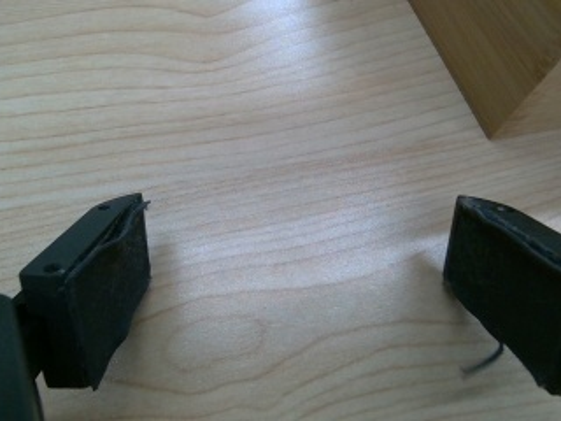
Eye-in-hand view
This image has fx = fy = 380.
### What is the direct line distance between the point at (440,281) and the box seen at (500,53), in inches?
Approximately 2.7in.

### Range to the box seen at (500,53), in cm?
Approximately 11.2cm.

